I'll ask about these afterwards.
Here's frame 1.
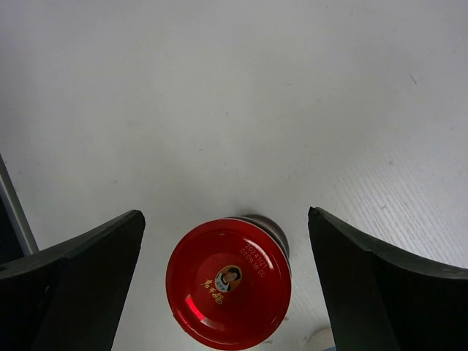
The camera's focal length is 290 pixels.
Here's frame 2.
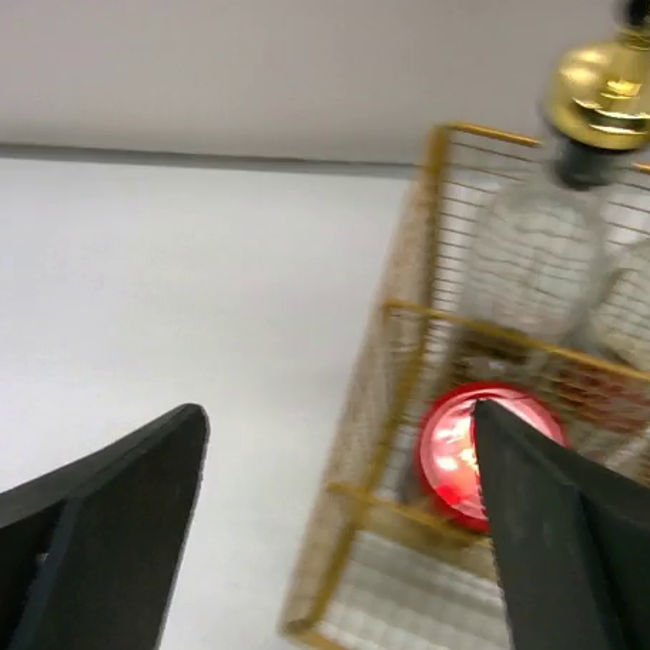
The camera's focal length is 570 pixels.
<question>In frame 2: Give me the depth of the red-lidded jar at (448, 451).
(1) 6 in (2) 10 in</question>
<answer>(2)</answer>
